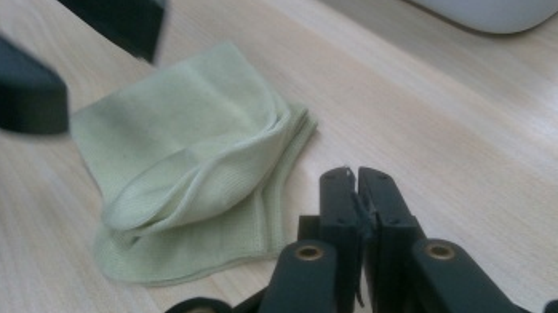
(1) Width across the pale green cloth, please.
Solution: 9.7 cm
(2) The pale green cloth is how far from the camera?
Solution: 10.9 cm
